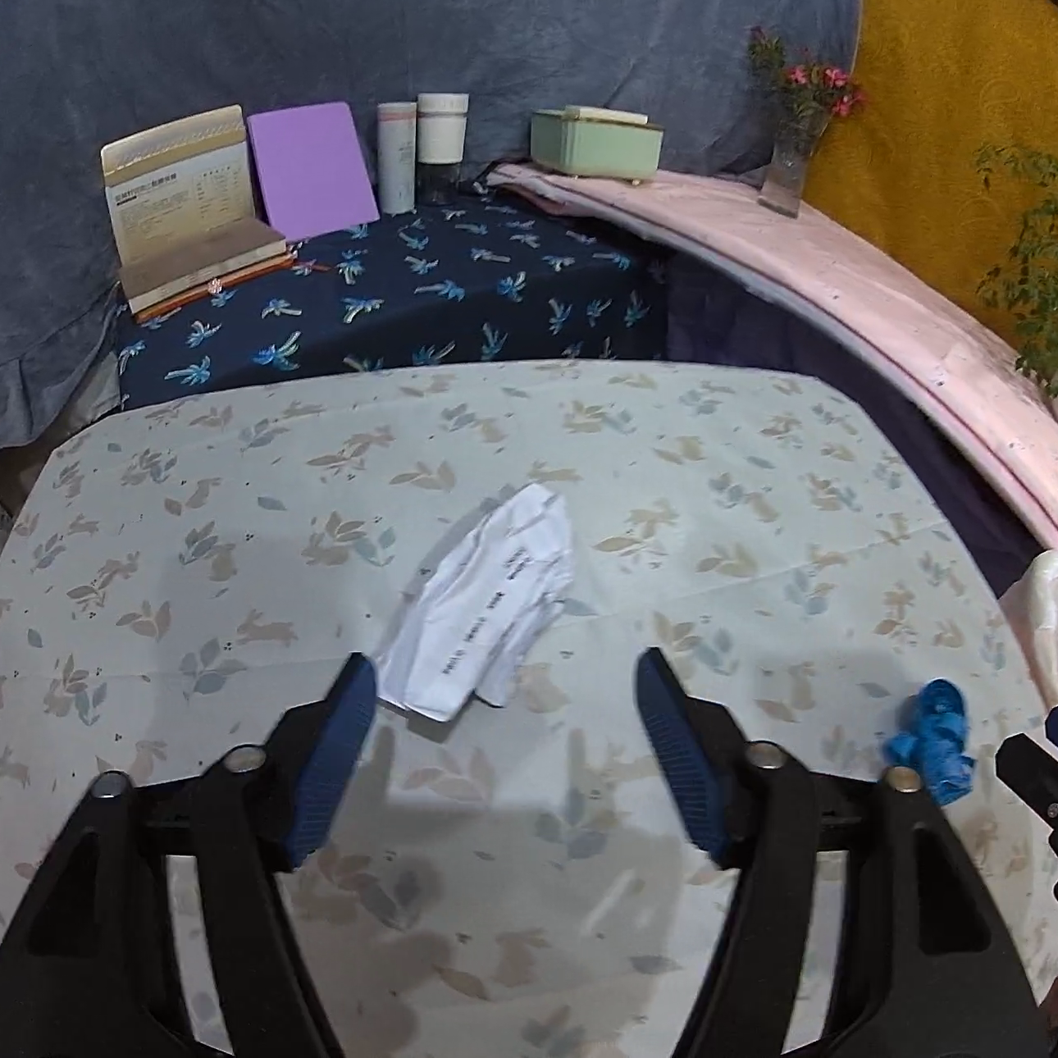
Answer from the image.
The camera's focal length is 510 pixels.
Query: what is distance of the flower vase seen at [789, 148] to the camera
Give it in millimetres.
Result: approximately 706mm
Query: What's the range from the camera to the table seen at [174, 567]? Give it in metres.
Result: approximately 0.218m
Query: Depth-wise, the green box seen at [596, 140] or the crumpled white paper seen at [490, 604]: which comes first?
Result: the crumpled white paper
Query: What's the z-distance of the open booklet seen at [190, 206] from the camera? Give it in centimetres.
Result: approximately 48.2cm
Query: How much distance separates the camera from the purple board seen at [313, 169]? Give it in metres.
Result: approximately 0.561m
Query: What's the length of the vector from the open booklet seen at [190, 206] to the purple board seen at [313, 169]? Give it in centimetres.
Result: approximately 18.8cm
